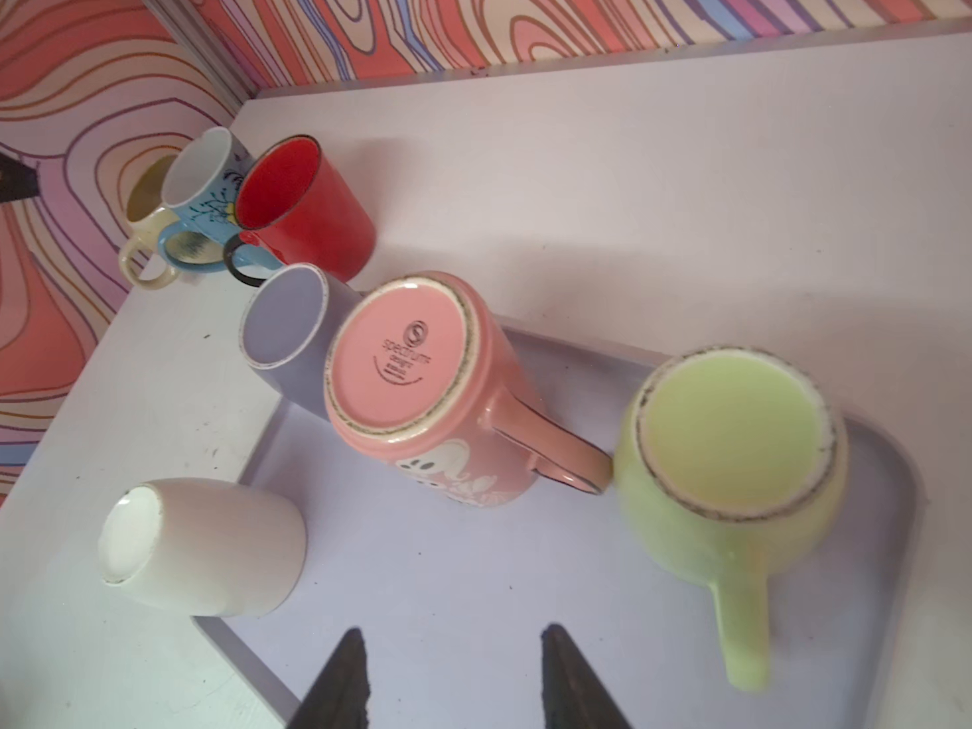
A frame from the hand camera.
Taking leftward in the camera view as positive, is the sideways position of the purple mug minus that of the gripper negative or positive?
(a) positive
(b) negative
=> (a)
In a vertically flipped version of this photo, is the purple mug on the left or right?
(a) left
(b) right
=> (a)
